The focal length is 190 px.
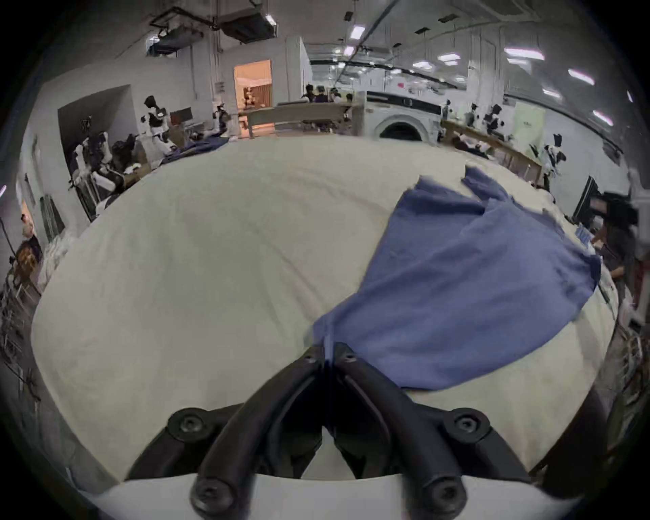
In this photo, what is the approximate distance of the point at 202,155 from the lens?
0.59 meters

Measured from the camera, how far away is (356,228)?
23.2cm

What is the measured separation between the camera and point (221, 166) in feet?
1.46

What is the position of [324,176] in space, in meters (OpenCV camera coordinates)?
(-0.002, -0.166, 0.355)

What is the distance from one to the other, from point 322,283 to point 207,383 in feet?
0.42

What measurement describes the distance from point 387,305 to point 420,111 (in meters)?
1.48

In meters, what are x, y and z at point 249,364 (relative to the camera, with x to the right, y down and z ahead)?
(-0.055, 0.075, 0.120)

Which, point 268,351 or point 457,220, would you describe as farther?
point 457,220

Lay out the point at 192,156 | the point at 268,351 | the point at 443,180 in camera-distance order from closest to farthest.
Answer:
the point at 268,351, the point at 443,180, the point at 192,156

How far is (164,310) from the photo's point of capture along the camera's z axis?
14.2cm

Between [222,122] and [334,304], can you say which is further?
[222,122]

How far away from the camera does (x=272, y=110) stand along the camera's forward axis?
103.9 cm

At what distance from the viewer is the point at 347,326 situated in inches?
5.98

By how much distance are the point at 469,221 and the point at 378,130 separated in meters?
1.22

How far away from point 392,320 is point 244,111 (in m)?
1.60

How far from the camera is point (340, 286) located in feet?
0.56

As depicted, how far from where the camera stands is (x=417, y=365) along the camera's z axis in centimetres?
13.1

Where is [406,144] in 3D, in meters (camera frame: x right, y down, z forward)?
(0.357, -0.510, 0.701)

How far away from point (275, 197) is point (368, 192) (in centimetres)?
15.3

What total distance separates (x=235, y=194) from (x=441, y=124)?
1.57 metres

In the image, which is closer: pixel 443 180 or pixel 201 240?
pixel 201 240

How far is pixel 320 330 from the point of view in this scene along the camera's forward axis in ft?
0.47

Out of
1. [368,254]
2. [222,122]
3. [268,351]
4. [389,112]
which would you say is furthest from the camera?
[222,122]
